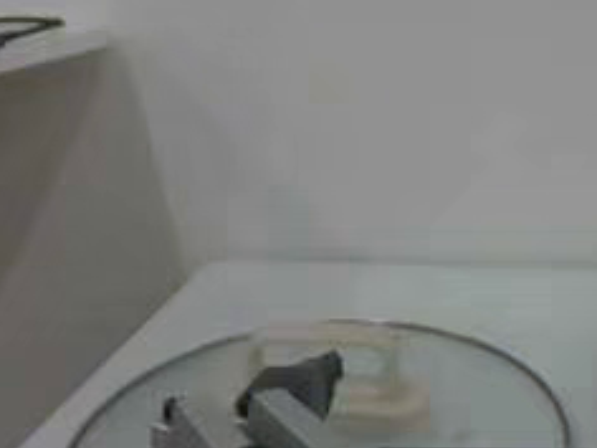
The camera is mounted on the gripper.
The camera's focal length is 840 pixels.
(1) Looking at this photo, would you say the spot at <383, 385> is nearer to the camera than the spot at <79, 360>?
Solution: Yep
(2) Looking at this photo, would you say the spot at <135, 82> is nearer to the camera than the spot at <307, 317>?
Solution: Nope
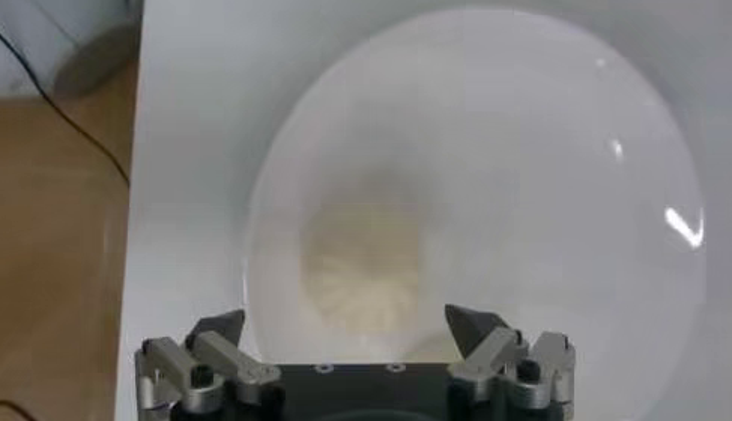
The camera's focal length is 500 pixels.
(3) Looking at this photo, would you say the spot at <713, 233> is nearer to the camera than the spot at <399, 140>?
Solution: Nope
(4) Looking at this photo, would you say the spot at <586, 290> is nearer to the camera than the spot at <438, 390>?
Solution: Nope
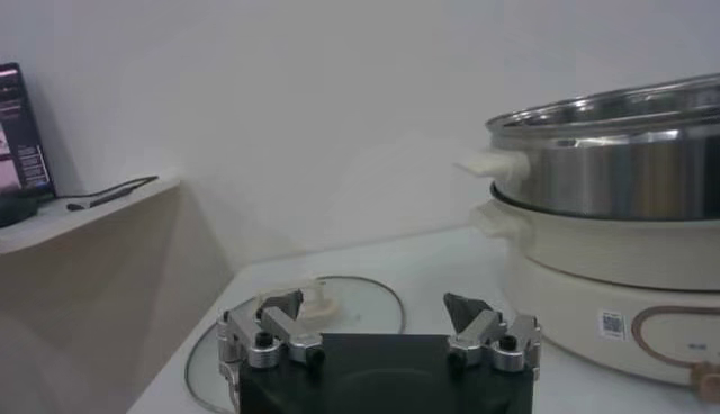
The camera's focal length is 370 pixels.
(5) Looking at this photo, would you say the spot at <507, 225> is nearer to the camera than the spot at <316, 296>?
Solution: Yep
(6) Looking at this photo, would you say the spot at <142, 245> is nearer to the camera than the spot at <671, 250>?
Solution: Nope
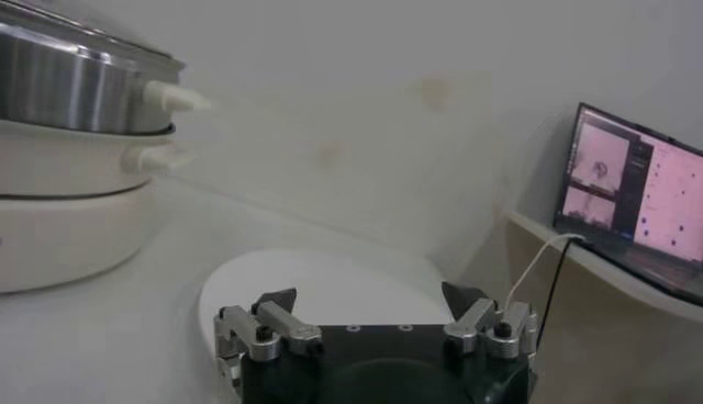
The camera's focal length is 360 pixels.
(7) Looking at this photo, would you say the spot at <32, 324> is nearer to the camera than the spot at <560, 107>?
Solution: Yep
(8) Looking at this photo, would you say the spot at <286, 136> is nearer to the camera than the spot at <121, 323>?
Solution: Nope
